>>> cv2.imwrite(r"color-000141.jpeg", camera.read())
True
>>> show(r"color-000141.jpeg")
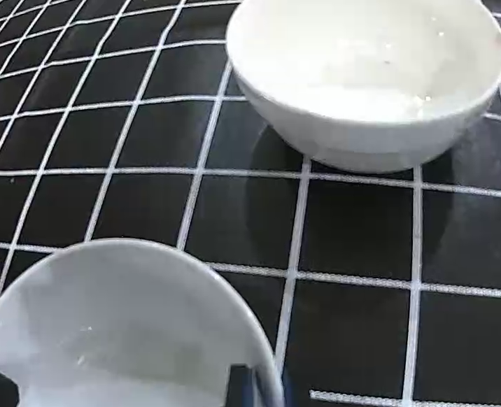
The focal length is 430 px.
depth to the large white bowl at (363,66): 0.196 m.
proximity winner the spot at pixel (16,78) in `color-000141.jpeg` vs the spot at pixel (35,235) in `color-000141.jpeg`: The spot at pixel (35,235) in `color-000141.jpeg`.
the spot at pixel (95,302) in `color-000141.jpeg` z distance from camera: 0.134 m.
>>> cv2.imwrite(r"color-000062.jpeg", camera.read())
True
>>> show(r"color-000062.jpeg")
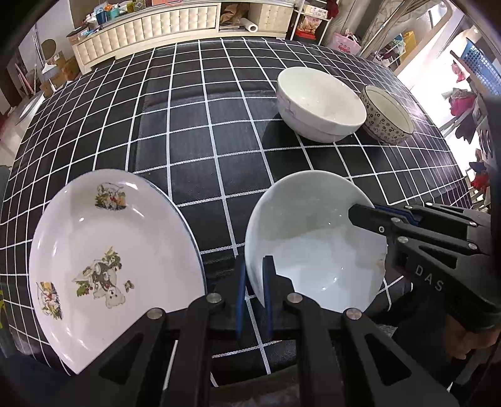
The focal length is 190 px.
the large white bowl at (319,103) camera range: 0.216 m.
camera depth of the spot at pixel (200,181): 0.174 m.
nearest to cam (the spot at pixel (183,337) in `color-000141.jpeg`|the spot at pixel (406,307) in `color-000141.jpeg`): The spot at pixel (183,337) in `color-000141.jpeg`.
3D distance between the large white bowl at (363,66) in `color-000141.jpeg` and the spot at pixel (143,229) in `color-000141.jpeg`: 0.129 m.
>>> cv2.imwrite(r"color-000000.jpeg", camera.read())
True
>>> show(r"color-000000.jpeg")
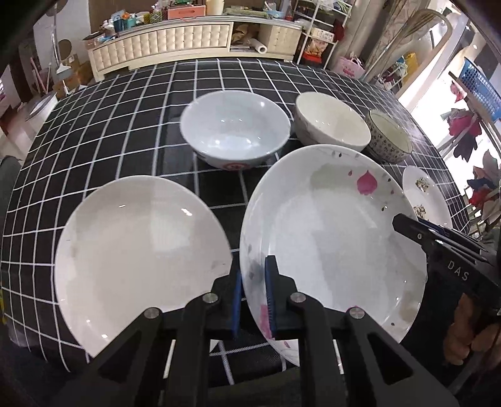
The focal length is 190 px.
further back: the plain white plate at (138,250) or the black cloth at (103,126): The black cloth.
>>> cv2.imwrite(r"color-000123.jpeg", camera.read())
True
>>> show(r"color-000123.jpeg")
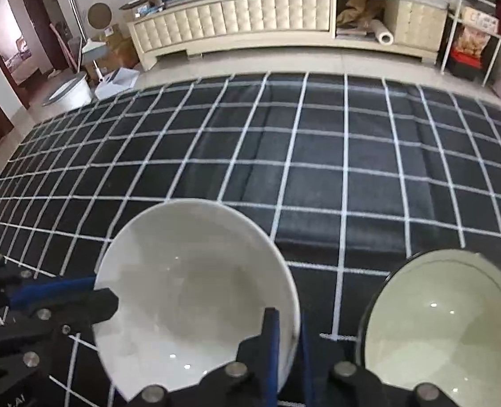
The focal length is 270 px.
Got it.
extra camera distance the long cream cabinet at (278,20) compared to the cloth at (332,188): 0.944 m.
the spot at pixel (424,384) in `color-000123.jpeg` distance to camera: 0.052 m.
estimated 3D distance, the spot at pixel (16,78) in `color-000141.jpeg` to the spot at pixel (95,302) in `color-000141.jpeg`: 0.229 m.
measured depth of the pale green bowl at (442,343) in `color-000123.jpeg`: 0.116 m.
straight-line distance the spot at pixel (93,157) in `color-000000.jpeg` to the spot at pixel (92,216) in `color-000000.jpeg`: 0.116 m.
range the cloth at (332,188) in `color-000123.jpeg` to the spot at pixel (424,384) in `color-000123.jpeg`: 0.172 m.
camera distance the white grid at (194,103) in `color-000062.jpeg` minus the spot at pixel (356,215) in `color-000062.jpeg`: 0.073 m.
